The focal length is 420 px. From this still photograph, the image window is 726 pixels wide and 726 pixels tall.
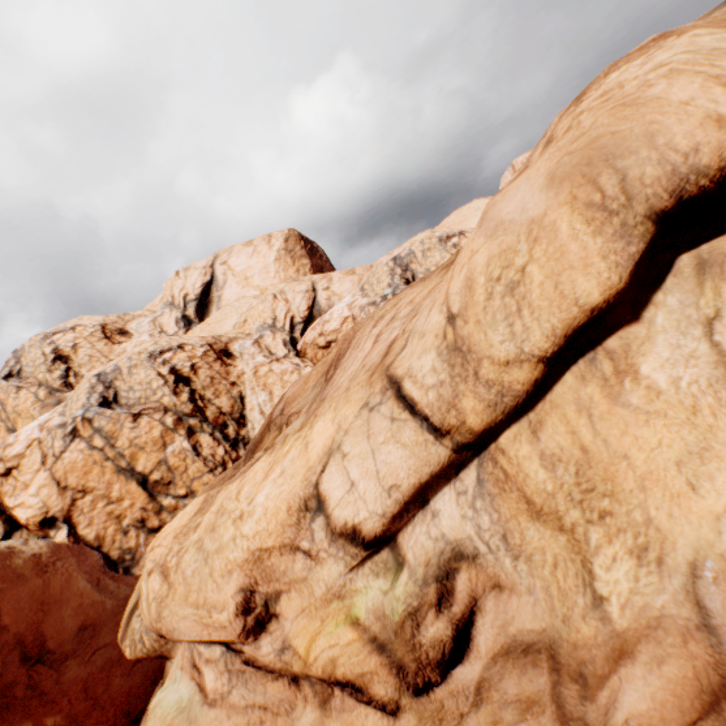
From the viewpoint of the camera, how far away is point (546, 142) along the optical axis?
24.0 ft

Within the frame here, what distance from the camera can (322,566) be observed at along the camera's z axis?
715 centimetres

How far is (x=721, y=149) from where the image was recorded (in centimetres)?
534

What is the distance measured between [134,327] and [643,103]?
84.3m

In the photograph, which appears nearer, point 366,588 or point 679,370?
point 679,370

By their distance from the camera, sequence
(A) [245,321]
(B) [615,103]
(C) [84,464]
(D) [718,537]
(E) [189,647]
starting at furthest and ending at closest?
(A) [245,321], (C) [84,464], (E) [189,647], (B) [615,103], (D) [718,537]

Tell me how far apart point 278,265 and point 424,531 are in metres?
69.1

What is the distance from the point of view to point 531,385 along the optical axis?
608 cm

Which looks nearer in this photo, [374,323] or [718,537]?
[718,537]

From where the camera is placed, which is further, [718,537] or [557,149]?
[557,149]

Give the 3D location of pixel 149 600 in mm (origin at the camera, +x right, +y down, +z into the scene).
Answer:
(-4027, 4438, 7976)

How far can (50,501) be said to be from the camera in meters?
30.5

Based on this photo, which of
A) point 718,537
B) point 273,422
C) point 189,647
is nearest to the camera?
point 718,537

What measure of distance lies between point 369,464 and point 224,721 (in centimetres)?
556

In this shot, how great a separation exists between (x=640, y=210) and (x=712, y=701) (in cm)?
571

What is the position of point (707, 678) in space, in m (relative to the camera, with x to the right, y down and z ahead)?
(3.73, 3.42, 4.77)

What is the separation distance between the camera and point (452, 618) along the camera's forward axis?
6.44m

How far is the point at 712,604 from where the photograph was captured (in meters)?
4.71

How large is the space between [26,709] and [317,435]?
1138cm

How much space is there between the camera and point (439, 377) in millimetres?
6674

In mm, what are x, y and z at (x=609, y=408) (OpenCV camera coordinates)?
(3226, 587, 5571)

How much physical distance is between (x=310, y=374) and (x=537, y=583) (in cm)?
741

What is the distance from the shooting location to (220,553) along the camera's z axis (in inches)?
297
